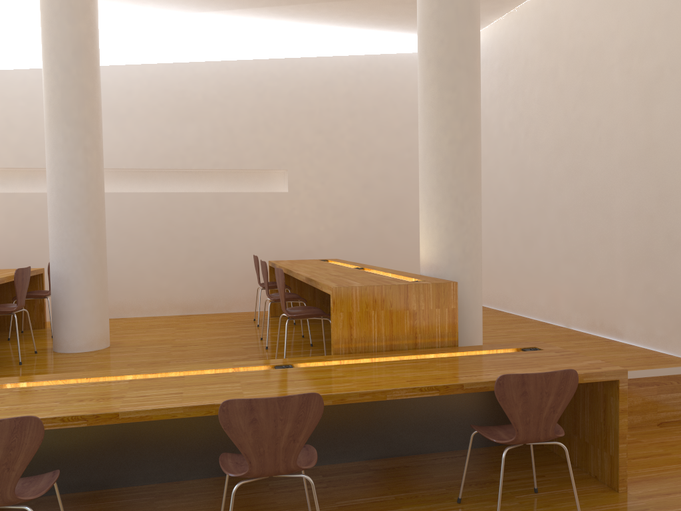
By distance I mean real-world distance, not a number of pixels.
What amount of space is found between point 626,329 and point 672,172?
4.16ft

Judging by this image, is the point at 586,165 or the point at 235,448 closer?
the point at 235,448

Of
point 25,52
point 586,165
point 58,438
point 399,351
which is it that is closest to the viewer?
point 58,438

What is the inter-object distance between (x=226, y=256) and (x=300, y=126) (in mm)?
1740

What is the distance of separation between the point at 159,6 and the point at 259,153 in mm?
1806

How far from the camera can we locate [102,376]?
2897 mm

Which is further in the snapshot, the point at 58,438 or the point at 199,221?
the point at 199,221

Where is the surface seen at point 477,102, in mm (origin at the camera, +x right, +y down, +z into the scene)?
(917, -1024, 3956)

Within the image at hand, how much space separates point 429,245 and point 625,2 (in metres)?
2.53

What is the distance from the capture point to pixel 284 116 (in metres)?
6.84

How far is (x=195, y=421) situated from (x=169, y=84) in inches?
179

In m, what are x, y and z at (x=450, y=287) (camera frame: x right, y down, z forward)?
(0.65, 0.19, 3.46)

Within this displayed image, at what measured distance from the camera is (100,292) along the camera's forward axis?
475cm

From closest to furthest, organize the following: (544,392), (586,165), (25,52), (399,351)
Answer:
(544,392), (399,351), (586,165), (25,52)

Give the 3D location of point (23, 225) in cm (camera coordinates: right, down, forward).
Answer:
(-336, -32, 625)

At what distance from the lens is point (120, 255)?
6.48 m

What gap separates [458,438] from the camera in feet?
11.3

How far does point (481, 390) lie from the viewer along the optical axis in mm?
2675

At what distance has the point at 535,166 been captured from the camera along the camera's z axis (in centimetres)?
582

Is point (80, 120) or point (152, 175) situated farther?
point (152, 175)

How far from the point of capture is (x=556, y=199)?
18.1 ft

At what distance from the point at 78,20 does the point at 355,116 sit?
3311mm

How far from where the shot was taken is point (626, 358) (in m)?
4.09
